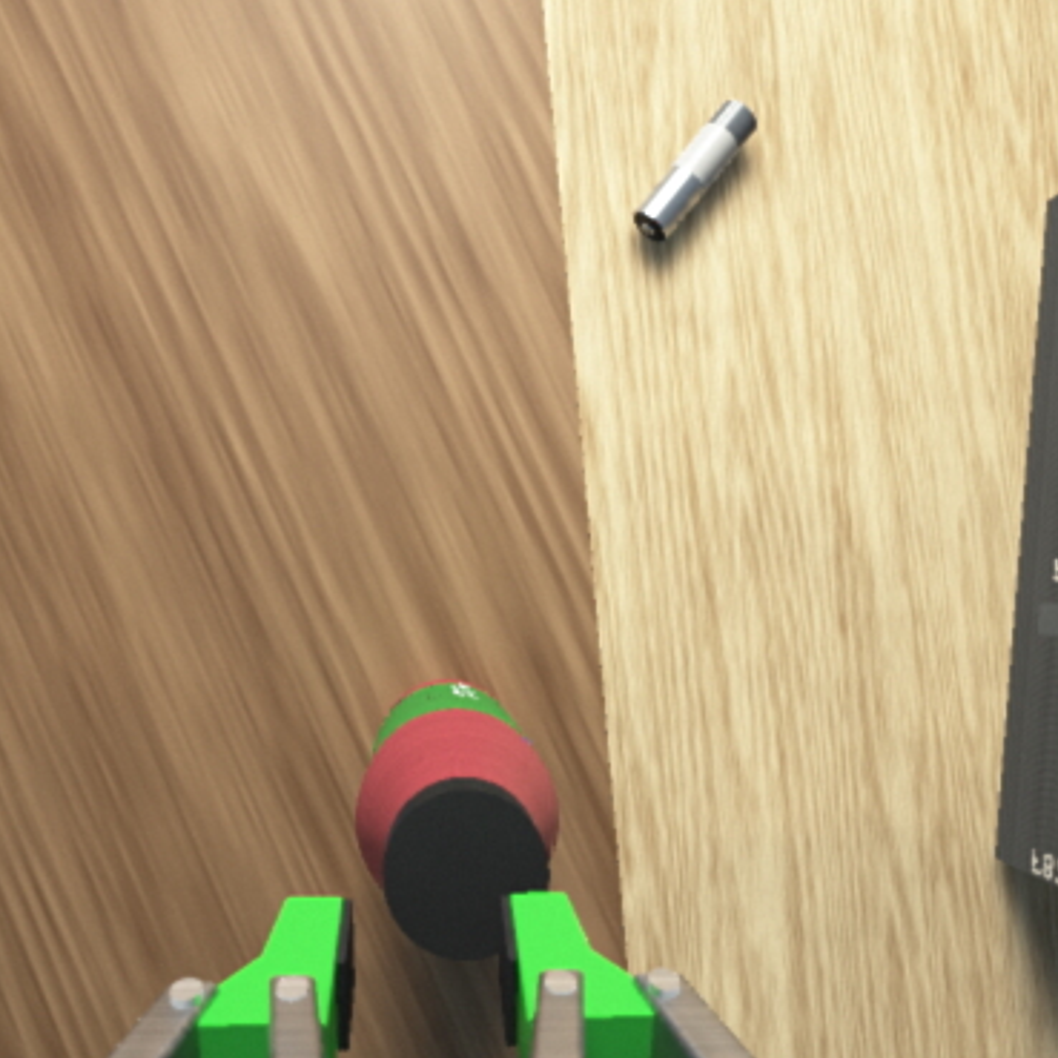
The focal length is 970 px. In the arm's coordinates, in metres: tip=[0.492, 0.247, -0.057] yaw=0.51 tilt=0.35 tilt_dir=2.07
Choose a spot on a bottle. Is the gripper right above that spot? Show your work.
Bottle: pixel (454, 818)
Where the gripper would land: (427, 927)
Error right in the image ≈ 0.005 m
Error up in the image ≈ 0.019 m
Image right, in the arm's axes = (cos(yaw), sin(yaw)) = (cos(0.51), sin(0.51)) = (0.873, 0.488)
Image up, in the arm's axes = (-sin(yaw), cos(yaw)) = (-0.488, 0.873)
Move = error right × image right + error up × image up = 0.005 × (0.873, 0.488) + 0.019 × (-0.488, 0.873) = (-0.005, 0.019) m
New position = tip + move = (0.492, 0.247) + (-0.005, 0.019) = (0.487, 0.266) m
Length of the move = √((-0.005)² + 0.019²) = 0.01965 m
Lined up (within 0.02 m)? 0.01965 < 0.02, so yes
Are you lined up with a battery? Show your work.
Battery: pixel (695, 170)
Where the gripper would land: (427, 927)
Error right in the image ≈ 0.090 m
Error up in the image ≈ 0.197 m
Image right, in the arm's axes = (cos(yaw), sin(yaw)) = (cos(0.51), sin(0.51)) = (0.873, 0.488)
Image up, in the arm's axes = (-sin(yaw), cos(yaw)) = (-0.488, 0.873)
Move = error right × image right + error up × image up = 0.090 × (0.873, 0.488) + 0.197 × (-0.488, 0.873) = (-0.018, 0.216) m
New position = tip + move = (0.492, 0.247) + (-0.018, 0.216) = (0.474, 0.463) m
Length of the move = √((-0.018)² + 0.216²) = 0.217 m
Lined up (within 0.02 m)? 0.217 ≥ 0.02, so no
